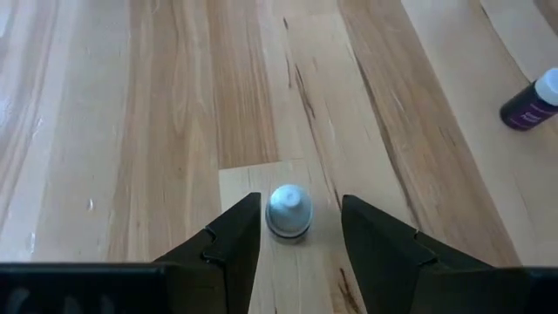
Prompt: Which direction, right or left, would a robot push the bottle near 532,107 to get it to the white cap near 289,212?
Response: left

Prompt: Down or up in the picture: which way must the bottle near 532,107 go to end up at the white cap near 289,212?
Response: down

